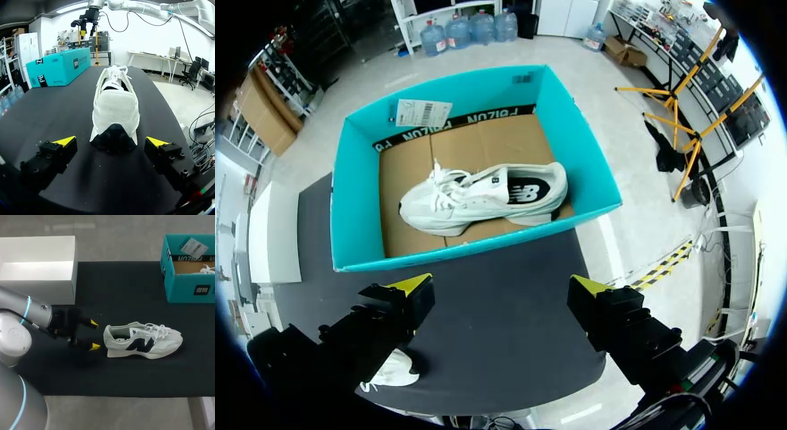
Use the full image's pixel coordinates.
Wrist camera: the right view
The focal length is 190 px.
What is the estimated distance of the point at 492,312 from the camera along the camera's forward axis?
31.5 cm

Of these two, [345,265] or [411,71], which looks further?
[411,71]

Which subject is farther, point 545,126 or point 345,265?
point 545,126

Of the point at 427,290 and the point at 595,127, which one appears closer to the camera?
the point at 427,290

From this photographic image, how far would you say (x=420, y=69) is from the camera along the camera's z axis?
5.114 ft

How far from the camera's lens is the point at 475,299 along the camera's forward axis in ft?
1.050

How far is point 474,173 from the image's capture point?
37.5 cm

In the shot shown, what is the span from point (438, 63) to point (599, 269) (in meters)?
2.515

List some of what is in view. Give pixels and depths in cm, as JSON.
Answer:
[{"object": "shoebox", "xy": [357, 179], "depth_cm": 28.0}, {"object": "white tag", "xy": [420, 111], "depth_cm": 31.2}]

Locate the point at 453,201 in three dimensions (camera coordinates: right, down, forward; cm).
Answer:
(-6.9, -1.5, 26.3)

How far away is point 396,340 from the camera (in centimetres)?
6.3

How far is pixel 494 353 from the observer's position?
0.294 m

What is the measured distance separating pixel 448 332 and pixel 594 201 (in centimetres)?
35.5

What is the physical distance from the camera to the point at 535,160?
37.9 cm

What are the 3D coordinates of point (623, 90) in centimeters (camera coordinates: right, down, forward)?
(134.3, -134.1, 147.4)

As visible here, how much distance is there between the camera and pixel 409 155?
37.9 cm

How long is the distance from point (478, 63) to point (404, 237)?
6.570 ft

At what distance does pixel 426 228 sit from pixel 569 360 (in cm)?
39.3
